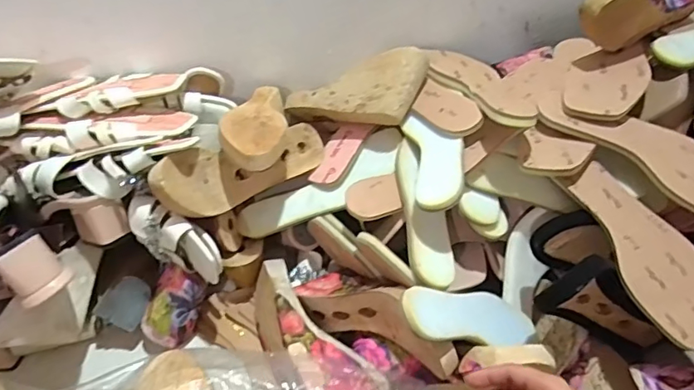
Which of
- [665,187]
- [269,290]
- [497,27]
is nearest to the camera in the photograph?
[665,187]

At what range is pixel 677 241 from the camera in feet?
1.76

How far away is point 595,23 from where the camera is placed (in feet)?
1.89

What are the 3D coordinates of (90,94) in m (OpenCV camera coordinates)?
(-0.313, -0.123, 0.629)

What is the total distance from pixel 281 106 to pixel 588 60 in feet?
1.32

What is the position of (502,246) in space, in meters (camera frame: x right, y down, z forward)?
(0.198, 0.065, 0.657)

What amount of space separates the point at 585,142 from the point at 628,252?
128 mm

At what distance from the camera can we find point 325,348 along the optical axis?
57.9 centimetres

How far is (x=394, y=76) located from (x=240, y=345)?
38.6cm

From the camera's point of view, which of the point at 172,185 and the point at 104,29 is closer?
the point at 172,185

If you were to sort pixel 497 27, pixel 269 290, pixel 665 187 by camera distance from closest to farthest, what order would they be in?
pixel 665 187, pixel 269 290, pixel 497 27

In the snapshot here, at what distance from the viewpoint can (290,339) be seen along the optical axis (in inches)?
22.91

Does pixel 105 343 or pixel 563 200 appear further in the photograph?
pixel 105 343

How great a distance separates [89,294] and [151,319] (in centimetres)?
7.7

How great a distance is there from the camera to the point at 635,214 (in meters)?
0.55

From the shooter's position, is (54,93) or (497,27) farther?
(497,27)

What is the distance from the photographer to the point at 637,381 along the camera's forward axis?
21.20 inches

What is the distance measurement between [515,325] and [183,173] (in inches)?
16.64

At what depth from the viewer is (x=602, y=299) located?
1.860 ft

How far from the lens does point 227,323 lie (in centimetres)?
66.1

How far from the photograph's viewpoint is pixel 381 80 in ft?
2.10

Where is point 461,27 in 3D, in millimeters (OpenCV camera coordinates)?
(164, -239, 739)

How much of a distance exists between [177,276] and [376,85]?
1.108ft
